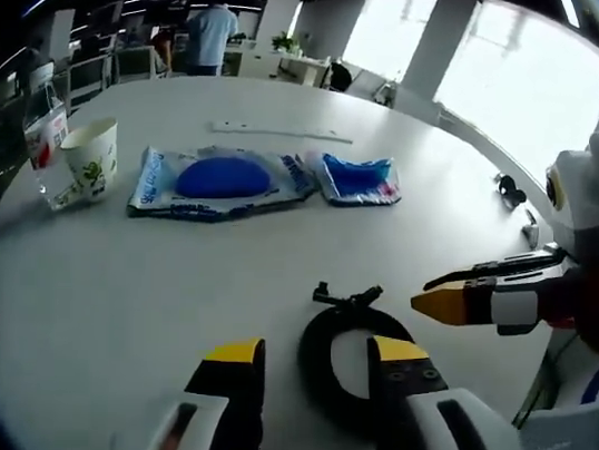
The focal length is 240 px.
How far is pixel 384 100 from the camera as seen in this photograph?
2.54m

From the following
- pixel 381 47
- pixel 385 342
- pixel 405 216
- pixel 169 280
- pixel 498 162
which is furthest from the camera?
pixel 381 47

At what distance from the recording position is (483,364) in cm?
16.8

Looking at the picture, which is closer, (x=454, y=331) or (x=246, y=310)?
(x=246, y=310)

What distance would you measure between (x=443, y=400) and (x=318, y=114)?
0.65 m

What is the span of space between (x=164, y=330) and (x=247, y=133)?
35.1cm

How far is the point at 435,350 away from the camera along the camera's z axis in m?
0.18

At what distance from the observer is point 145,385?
105 millimetres

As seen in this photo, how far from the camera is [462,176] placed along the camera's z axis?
619mm

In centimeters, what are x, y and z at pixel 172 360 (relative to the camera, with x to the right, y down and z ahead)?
(-8.9, 9.1, 12.5)

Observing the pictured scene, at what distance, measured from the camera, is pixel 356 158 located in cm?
42.6

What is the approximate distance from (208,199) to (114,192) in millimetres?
129

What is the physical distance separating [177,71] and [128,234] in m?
2.75

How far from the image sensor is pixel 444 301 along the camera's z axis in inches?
5.20

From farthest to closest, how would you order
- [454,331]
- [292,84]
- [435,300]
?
[292,84]
[454,331]
[435,300]

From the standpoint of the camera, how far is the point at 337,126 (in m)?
0.55

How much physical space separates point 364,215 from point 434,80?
9.571 ft

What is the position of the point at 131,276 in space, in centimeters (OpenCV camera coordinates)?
(-14.2, 4.1, 15.9)

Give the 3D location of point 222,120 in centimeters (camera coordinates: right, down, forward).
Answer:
(-15.3, -20.7, 41.8)

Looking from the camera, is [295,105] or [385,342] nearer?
[385,342]

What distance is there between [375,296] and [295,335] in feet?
0.25

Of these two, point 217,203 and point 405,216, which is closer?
point 217,203

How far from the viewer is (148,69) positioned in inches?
57.84
